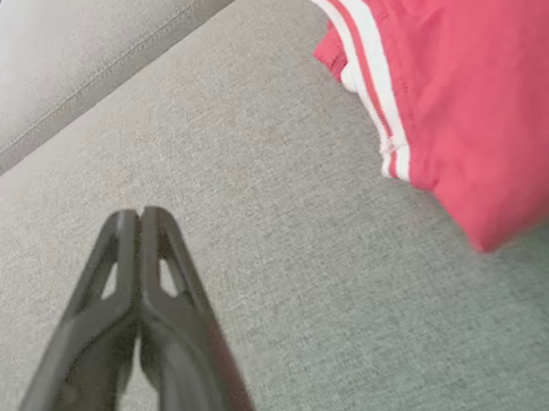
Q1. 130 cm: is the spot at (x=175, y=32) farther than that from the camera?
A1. No.

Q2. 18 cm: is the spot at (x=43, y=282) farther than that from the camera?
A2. Yes.

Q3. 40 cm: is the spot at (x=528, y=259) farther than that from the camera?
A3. No.

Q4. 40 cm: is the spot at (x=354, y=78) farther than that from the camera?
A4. No.

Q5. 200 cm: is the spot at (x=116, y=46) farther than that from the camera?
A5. No.

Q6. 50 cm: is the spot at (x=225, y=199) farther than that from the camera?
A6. No.

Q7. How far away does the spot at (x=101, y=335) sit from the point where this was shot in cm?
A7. Close to 7 cm.

